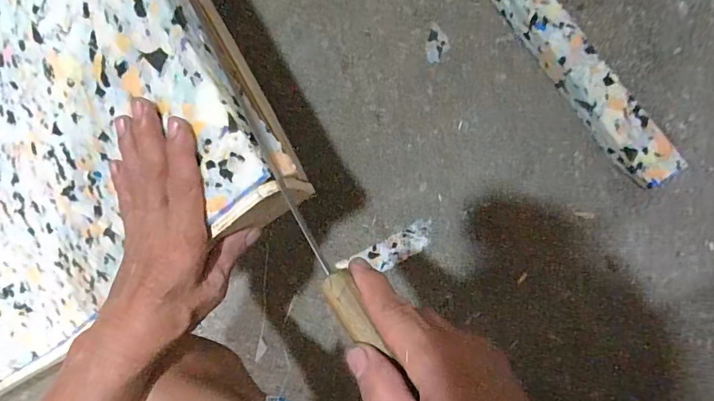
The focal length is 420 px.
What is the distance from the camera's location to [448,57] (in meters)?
0.54

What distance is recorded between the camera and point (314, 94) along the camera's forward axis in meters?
0.56

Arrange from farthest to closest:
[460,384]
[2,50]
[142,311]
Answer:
[2,50] > [142,311] > [460,384]

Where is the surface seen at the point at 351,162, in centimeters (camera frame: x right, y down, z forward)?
(-0.8, -5.2, 56.2)

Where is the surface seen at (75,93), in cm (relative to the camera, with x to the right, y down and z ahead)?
(-23.3, -8.8, 34.5)

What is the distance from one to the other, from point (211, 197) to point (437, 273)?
34.5cm

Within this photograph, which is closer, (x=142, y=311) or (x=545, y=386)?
(x=142, y=311)

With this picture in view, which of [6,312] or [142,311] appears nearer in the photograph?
[142,311]

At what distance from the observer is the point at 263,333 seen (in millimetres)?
581

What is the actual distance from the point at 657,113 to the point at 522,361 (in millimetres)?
348

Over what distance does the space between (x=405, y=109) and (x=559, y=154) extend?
0.659 ft

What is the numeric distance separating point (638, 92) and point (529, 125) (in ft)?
0.43

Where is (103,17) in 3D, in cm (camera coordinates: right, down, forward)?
(-18.3, -13.2, 30.0)

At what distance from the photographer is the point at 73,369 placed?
0.27 metres

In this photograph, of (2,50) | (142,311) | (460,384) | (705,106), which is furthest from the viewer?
(705,106)

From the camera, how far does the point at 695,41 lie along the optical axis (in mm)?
498

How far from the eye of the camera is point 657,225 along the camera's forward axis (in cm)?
51.0

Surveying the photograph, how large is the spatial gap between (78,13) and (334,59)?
30.8 centimetres

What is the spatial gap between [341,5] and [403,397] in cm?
50.7

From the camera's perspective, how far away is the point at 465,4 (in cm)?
52.6

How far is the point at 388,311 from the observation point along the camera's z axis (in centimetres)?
21.7

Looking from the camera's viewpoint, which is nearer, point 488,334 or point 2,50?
point 2,50

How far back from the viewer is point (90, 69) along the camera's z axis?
1.065ft
